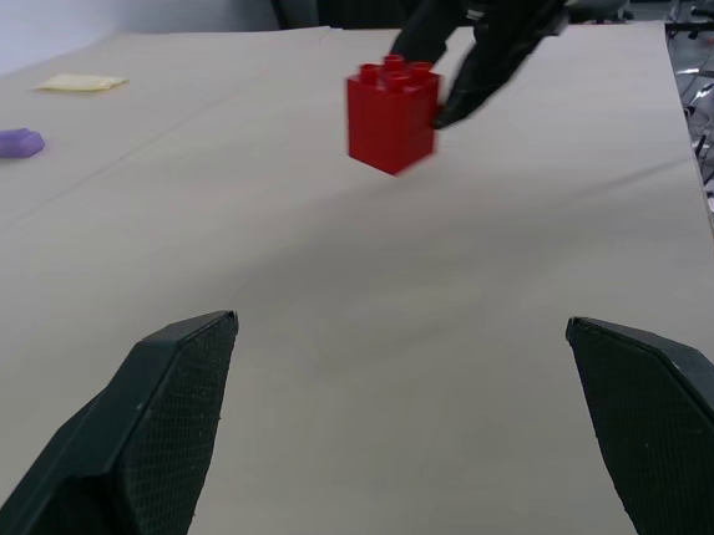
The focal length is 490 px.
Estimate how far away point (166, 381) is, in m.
0.068
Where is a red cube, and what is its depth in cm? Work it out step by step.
Pixel: (394, 113)
Edges: (385, 171), (396, 55)
Apparent size = sqrt((396 - 385)**2 + (171 - 55)**2) = 117 px
True size ~ 5.7 cm
Distance = focal length * true size / apparent size = 490 * 5.7 / 117 = 23.9 cm
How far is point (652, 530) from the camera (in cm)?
7.3
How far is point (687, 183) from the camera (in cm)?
29.0
